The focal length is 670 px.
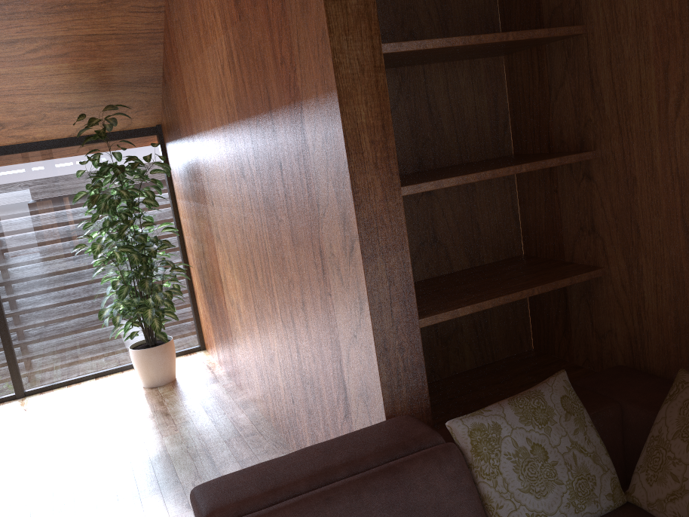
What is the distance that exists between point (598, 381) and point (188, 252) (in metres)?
3.09

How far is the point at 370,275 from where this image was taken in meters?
1.81

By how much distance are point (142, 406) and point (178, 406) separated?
24cm

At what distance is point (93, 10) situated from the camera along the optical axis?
3.38m

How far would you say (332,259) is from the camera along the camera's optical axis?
2008 millimetres

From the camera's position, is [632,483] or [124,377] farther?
[124,377]

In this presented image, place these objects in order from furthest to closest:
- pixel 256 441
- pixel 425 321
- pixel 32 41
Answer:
1. pixel 32 41
2. pixel 256 441
3. pixel 425 321

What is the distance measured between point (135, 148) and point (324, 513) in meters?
3.48

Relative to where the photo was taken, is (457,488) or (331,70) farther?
(331,70)

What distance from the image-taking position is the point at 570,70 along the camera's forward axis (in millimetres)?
2100

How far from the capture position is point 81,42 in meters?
3.54

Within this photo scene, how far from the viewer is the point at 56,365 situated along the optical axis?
4369mm

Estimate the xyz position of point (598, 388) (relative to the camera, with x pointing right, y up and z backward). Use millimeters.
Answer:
(762, -390, -1981)

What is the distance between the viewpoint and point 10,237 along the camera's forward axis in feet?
13.7

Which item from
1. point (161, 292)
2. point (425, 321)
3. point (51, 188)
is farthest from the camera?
point (51, 188)

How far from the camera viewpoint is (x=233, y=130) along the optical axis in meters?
2.75

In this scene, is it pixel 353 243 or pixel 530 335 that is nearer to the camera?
pixel 353 243

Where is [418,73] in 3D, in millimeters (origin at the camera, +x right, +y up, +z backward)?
(252, 628, -2264)

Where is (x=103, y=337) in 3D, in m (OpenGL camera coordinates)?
(-1.59, -0.52, -4.46)

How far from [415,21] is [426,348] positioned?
1.13 meters

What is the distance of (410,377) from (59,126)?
313 centimetres

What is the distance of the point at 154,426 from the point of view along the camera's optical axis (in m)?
3.47

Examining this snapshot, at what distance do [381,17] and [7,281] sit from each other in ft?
10.3
